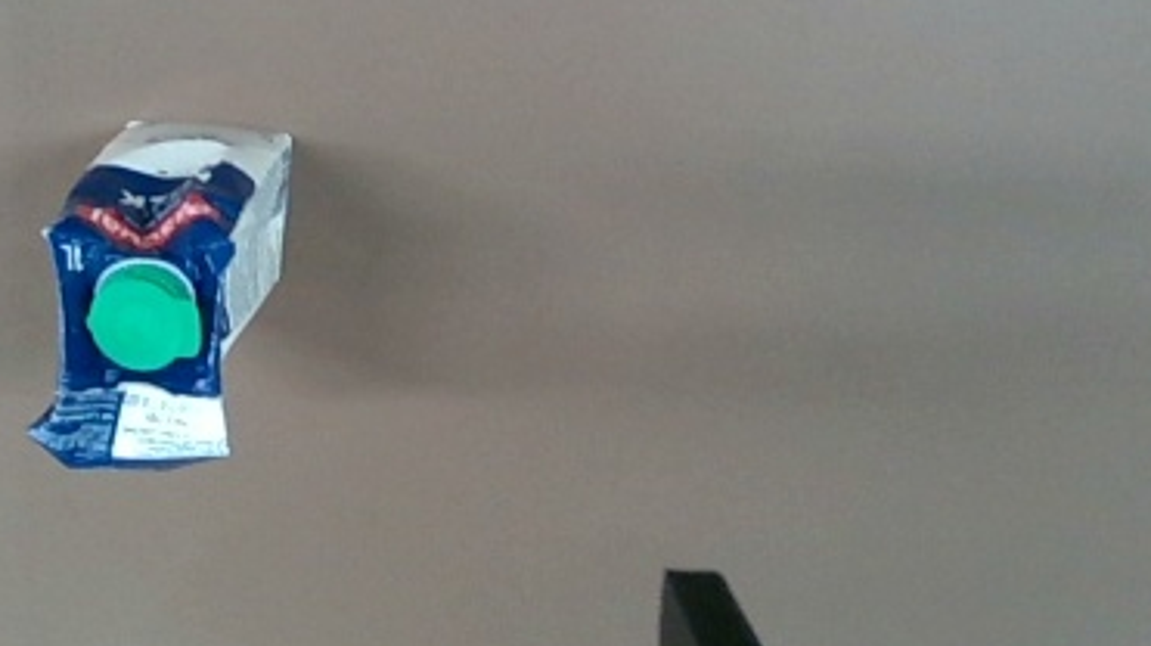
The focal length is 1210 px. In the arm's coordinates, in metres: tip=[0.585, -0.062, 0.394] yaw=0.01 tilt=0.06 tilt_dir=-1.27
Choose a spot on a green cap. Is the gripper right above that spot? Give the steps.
Green cap: at (147, 327)
Spot straight below the gripper: (351, 143)
Gap right in the picture ≈ -0.060 m
Gap up in the picture ≈ -0.025 m
Picture right, in the arm's axes = (cos(yaw), sin(yaw)) = (cos(0.01), sin(0.01)) = (1.000, 0.010)
Picture up, in the arm's axes = (-sin(yaw), cos(yaw)) = (-0.010, 1.000)
Move = gap right × picture right + gap up × picture up = -0.060 × (1.000, 0.010) + (-0.025) × (-0.010, 1.000) = (-0.060, -0.026) m
New position = tip + move = (0.585, -0.062) + (-0.060, -0.026) = (0.525, -0.088) m
Length of the move = √((-0.060)² + (-0.026)²) = 0.065 m
Lined up (within 0.02 m)? 0.065 ≥ 0.02, so no
